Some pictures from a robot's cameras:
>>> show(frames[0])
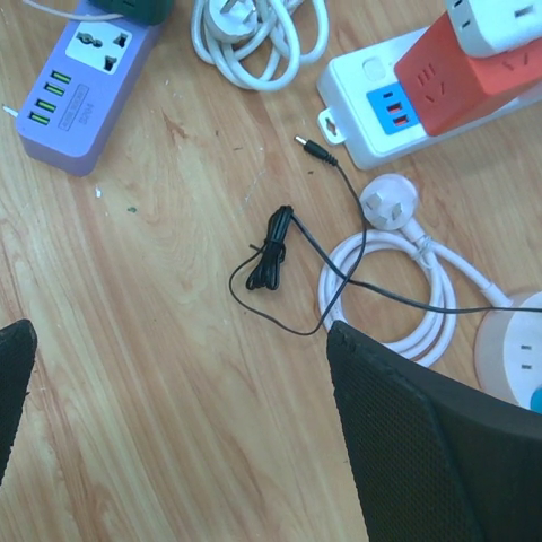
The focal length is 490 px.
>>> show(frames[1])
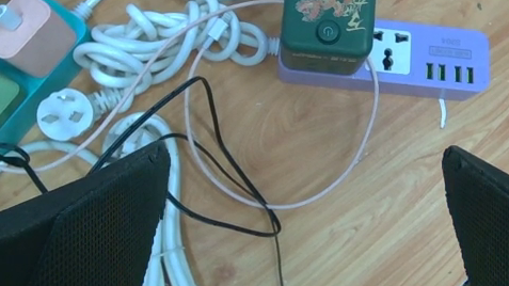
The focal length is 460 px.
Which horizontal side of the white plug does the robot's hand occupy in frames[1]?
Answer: right
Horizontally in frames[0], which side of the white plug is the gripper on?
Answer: left
